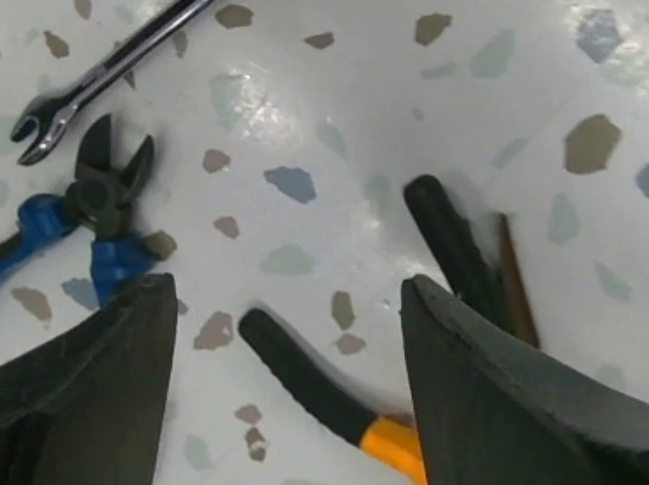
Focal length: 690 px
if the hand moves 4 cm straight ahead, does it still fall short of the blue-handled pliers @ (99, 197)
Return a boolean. true
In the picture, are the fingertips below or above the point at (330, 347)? above
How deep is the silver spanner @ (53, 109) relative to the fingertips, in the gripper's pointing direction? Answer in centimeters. approximately 11.6 cm
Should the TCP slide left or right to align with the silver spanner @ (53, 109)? left
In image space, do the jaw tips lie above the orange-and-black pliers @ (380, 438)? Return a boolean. true
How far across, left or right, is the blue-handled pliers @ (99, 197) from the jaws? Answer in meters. left: 0.069 m
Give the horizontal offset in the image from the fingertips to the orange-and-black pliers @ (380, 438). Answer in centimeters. right: 3.1 cm
